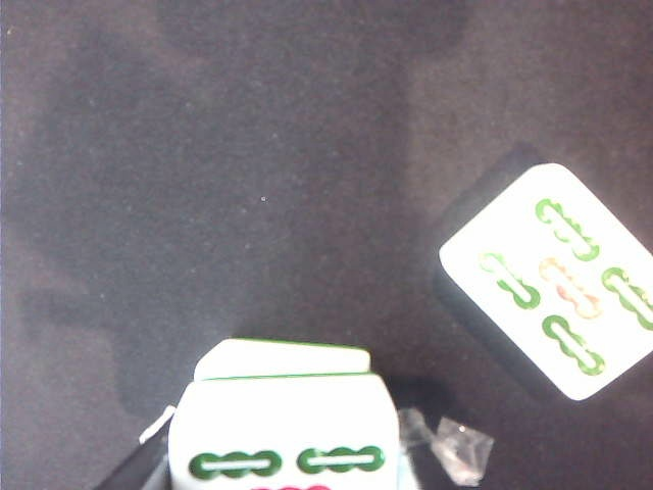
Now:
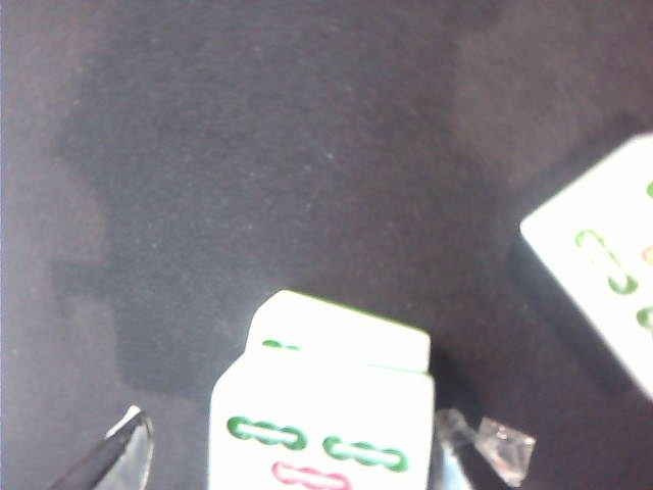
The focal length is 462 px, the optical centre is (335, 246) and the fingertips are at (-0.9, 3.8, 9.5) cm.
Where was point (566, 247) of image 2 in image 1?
[474, 270]
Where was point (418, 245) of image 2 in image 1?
[352, 275]
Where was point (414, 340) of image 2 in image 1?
[357, 358]
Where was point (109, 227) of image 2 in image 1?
[58, 280]
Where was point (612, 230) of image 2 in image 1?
[511, 251]
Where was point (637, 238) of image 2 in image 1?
[533, 257]
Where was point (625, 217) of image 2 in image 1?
[521, 240]
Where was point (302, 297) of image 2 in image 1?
[248, 342]
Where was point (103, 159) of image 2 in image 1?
[48, 216]
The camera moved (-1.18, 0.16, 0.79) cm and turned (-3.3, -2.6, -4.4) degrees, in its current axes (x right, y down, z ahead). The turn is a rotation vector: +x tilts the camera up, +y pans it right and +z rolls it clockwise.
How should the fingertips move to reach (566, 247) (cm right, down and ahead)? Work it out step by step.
Match in image 1: (474, 270)
Lens distortion: small
With the camera's turn undone = (474, 270) rotated by (3.3, 2.6, 4.4) degrees = (496, 255)
Shift in x = 496 - 566 = -70 px
Pixels from centre = 496 - 335 = 161 px
Depth = (focal length · move right - pixels from centre · move ahead) / shift = (462 · (-1.18) - 161 · 0.79) / (-70) = (-545.16 - 127.19) / (-70) = -672.35 / (-70) = 9.6 cm
Right of the camera = (x - centre x) · depth / focal length = (566 - 335) · 9.6 / 462 = 4.8 cm
Down from the camera = (y - centre y) · depth / focal length = (247 - 246) · 9.6 / 462 = 0.0 cm
From the fingertips = (right, down, depth) - fingertips = (4.8, 0.0, 9.6) - (-0.9, 3.8, 9.5) = (5.7, -3.8, 0.1) cm
Is that point where the fingertips would close? no
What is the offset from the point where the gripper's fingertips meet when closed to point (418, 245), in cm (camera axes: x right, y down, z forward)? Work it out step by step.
Match in image 1: (352, 275)
Lens distortion: small
With the camera's turn undone = (352, 275) rotated by (3.3, 2.6, 4.4) degrees = (372, 250)
Shift in x = 372 - 418 = -46 px
Pixels from centre = 372 - 335 = 37 px
Depth = (focal length · move right - pixels from centre · move ahead) / shift = (462 · (-1.18) - 37 · 0.79) / (-46) = (-545.16 - 29.23) / (-46) = -574.39 / (-46) = 12.5 cm
Right of the camera = (x - centre x) · depth / focal length = (418 - 335) · 12.5 / 462 = 2.2 cm
Down from the camera = (y - centre y) · depth / focal length = (245 - 246) · 12.5 / 462 = 0.0 cm
From the fingertips = (right, down, depth) - fingertips = (2.2, 0.0, 12.5) - (-0.9, 3.8, 9.5) = (3.1, -3.8, 3.0) cm
Is that point where the fingertips would close? no
